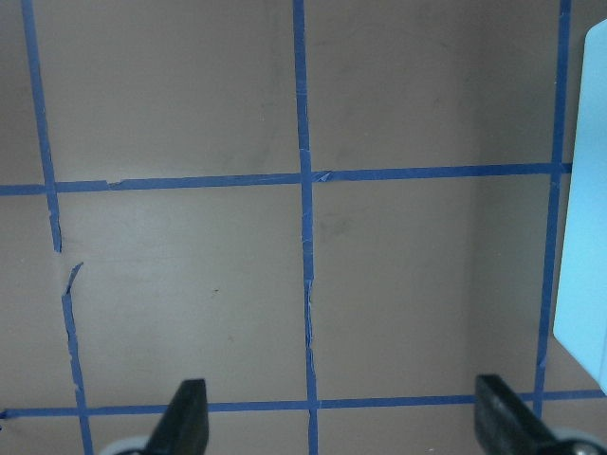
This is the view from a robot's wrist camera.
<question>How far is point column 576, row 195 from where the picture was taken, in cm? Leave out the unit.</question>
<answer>41.3</answer>
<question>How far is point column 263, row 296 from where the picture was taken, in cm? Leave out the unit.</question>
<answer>44.9</answer>
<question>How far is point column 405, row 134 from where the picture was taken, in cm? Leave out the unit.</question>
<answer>41.5</answer>
